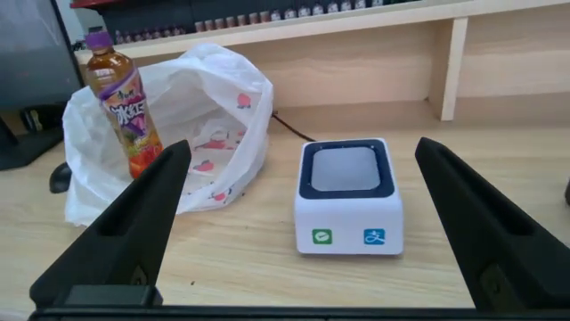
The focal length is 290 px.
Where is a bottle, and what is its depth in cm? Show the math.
Location: (125, 102)
Endpoints: (104, 109), (143, 91)
Apparent size = √((143 − 104)² + (109 − 91)²) = 43 px
Actual size ≈ 5.6 cm
Depth = focal length × actual size / apparent size = 290 × 5.6 / 43 = 37.8 cm
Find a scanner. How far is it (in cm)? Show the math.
Location: (349, 197)
Endpoints: (296, 197), (399, 197)
Apparent size = 399 − 296 = 103 px
Actual size ≈ 9.1 cm
Depth = focal length × actual size / apparent size = 290 × 9.1 / 103 = 25.6 cm
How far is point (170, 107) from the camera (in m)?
0.550
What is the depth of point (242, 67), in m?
0.431
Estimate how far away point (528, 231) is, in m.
0.076
